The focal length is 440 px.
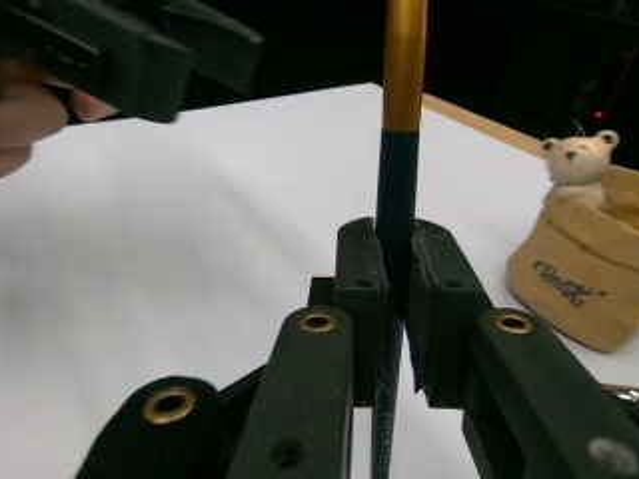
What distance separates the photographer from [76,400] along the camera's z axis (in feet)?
0.65

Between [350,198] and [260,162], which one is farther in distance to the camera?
[260,162]

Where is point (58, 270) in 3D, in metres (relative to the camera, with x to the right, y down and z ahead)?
(-0.153, 0.018, 0.267)

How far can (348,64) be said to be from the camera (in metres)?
1.19

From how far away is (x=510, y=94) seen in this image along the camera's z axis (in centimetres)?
133.8

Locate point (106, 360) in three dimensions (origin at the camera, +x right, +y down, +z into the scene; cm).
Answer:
(-10.1, 5.8, 21.5)

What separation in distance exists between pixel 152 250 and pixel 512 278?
22.4 centimetres

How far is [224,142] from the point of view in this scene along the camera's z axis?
0.42 m

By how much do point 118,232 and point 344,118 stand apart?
28.4 cm

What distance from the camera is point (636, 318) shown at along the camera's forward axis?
0.20m

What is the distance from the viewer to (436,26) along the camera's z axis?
1.39 meters

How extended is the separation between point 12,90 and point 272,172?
20.3 centimetres

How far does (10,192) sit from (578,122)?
1.97 meters

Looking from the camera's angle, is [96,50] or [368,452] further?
[368,452]

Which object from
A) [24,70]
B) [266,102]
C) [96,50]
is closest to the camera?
[96,50]

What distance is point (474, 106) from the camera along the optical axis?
1410mm

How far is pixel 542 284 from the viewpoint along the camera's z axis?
22.9 cm
